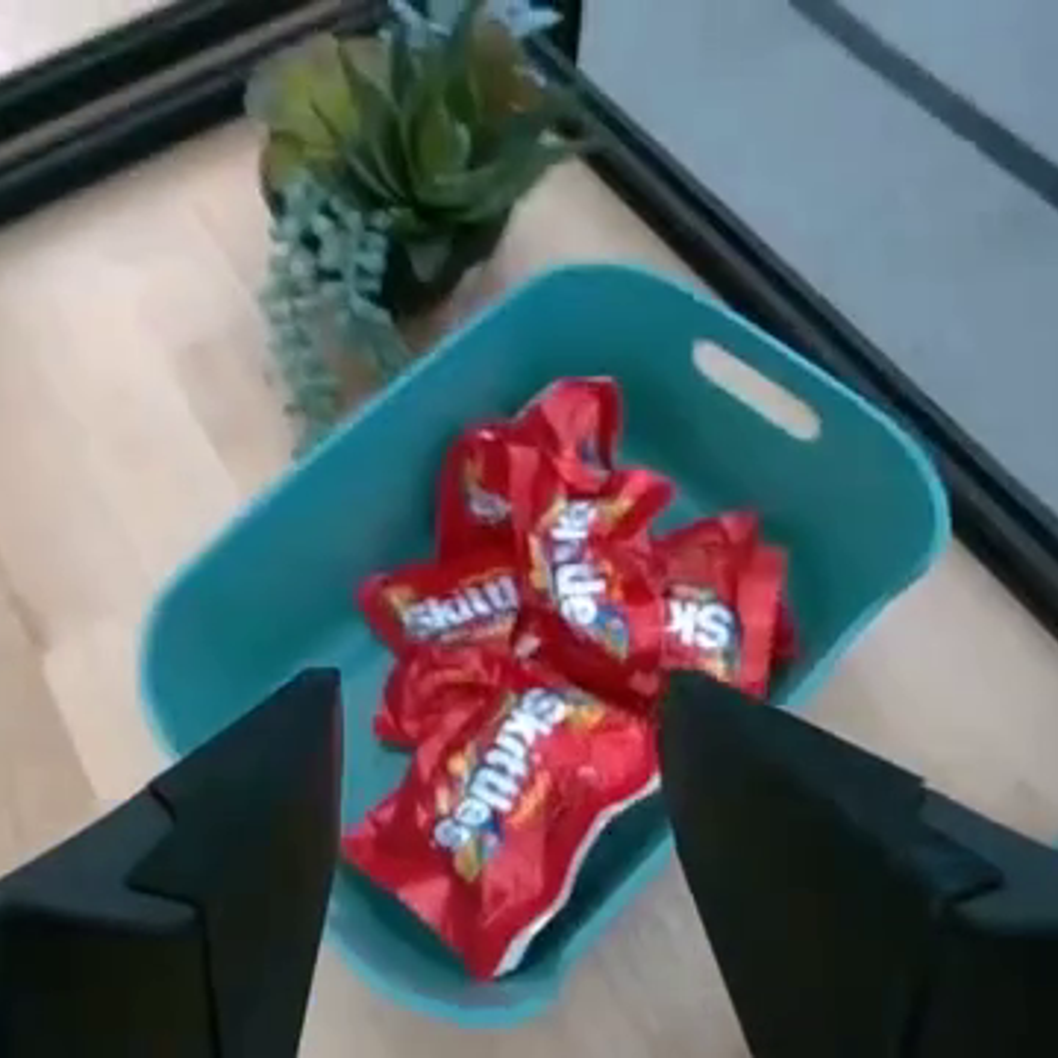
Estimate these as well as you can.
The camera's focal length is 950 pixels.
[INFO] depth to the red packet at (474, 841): 26.7 centimeters.
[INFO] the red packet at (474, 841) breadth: 7.9 centimeters.
